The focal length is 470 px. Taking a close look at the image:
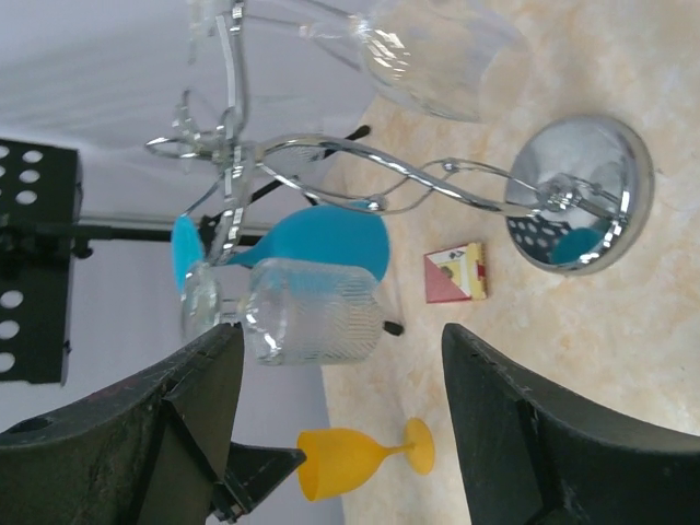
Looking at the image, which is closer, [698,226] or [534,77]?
[698,226]

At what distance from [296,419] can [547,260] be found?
66.4cm

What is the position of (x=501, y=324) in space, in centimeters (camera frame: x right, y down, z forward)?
(16.7, 6.8, 52.1)

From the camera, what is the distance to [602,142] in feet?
1.314

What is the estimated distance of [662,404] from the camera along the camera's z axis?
0.363 m

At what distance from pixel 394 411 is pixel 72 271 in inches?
19.96

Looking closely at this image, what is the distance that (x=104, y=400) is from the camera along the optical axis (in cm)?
8.4

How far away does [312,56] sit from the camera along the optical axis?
71.0cm

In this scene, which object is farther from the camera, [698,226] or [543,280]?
[543,280]

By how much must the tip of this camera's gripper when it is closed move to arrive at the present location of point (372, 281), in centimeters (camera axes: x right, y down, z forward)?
(1.8, -0.9, 16.4)

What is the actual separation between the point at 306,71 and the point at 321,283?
21.38 inches

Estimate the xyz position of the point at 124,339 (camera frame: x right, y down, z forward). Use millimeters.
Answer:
(-424, 145, 883)

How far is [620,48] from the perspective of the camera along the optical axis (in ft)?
1.330

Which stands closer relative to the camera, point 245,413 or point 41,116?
point 41,116

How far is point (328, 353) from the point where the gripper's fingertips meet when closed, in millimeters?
151

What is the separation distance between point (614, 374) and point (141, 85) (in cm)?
71.3

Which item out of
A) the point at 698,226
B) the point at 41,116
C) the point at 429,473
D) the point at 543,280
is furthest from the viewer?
the point at 41,116

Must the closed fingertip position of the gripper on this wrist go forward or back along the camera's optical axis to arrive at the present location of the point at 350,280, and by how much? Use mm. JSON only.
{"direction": "forward", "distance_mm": 154}

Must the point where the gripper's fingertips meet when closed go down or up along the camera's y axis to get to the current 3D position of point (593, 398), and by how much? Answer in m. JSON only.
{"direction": "down", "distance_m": 0.100}

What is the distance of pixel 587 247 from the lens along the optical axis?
1.347 ft

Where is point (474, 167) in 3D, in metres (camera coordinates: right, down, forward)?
(0.148, -0.113, 0.563)

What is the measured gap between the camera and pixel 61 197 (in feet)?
2.328

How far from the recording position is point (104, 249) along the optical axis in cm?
94.2

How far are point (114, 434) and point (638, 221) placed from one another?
414 mm

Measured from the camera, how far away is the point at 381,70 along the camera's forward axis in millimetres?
269

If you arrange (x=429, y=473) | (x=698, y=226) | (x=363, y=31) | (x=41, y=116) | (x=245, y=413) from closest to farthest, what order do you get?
(x=363, y=31), (x=698, y=226), (x=429, y=473), (x=41, y=116), (x=245, y=413)
